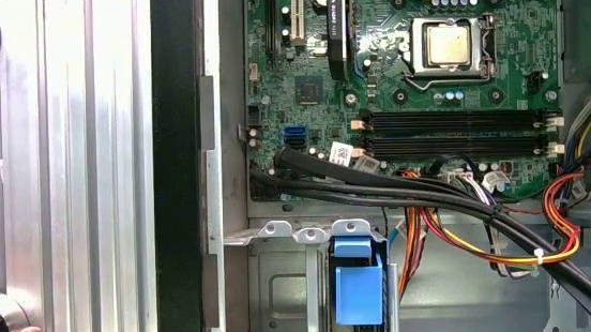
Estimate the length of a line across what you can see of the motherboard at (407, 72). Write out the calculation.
Real span: about 24.4 cm
Edges: (246, 72), (557, 72)
Apparent span = 557 - 246 = 311 px
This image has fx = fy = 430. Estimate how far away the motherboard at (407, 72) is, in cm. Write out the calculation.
Depth = focal length * real span / apparent span = 430 * 24.4 / 311 = 33.7 cm
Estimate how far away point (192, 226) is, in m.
0.174
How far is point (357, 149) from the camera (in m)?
0.312
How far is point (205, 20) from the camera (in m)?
0.179
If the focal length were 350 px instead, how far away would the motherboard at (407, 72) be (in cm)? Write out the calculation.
Depth = focal length * real span / apparent span = 350 * 24.4 / 311 = 27.5 cm
